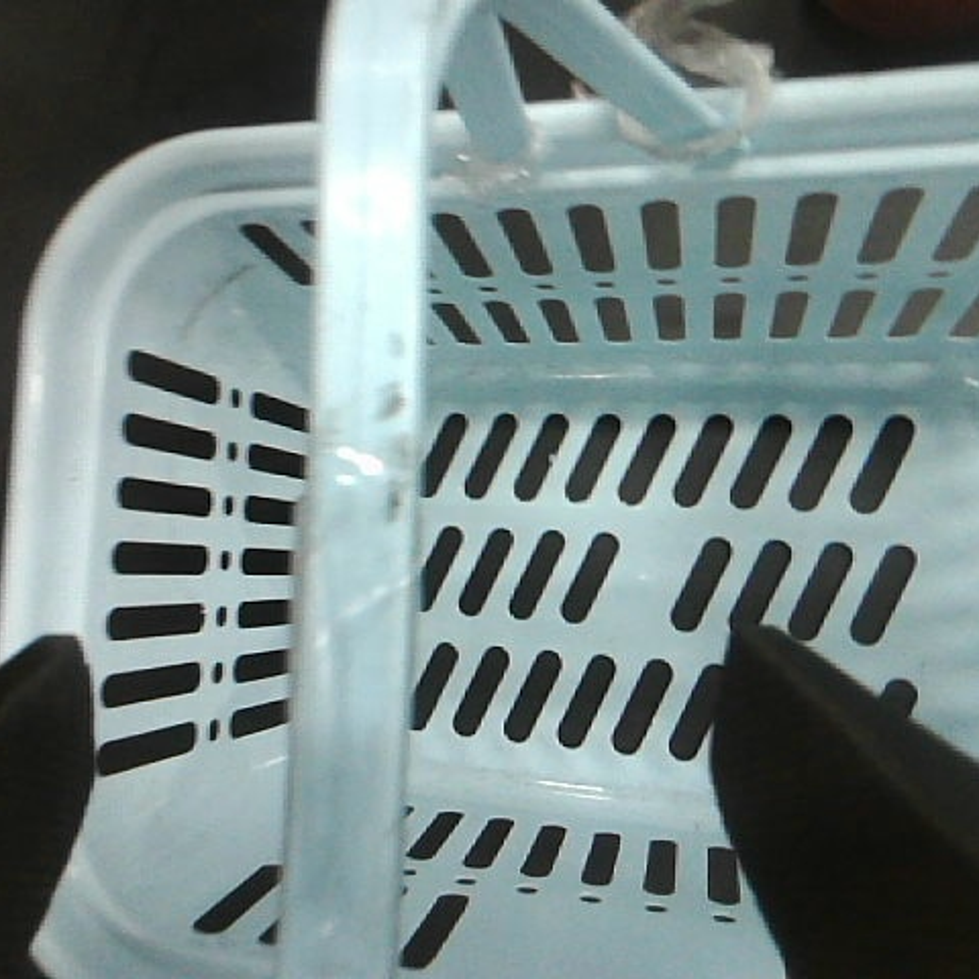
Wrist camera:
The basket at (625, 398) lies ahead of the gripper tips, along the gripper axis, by 22.9 centimetres.
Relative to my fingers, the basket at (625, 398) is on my right.
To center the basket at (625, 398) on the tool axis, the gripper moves 7.9 centimetres to the right and 4.2 centimetres down.
